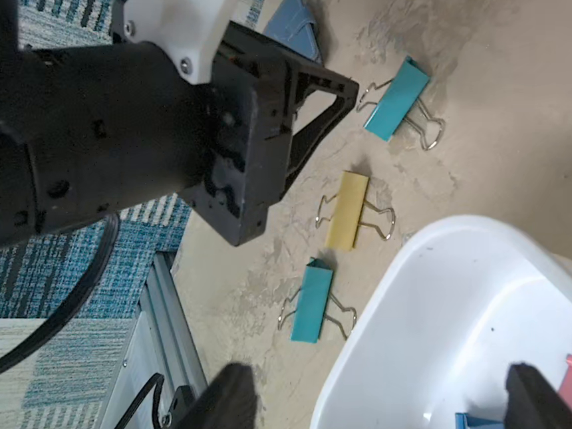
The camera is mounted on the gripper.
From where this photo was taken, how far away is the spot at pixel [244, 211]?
It's roughly 7.3 in from the lens.
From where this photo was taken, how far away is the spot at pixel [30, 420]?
It's roughly 29.3 in from the lens.
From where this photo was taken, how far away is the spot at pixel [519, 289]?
It's roughly 8.1 in from the lens.
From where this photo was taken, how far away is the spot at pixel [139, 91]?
It's roughly 6.2 in from the lens.
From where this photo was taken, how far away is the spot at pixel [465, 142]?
It's roughly 9.6 in from the lens.
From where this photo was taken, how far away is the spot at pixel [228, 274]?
It's roughly 19.6 in from the lens.
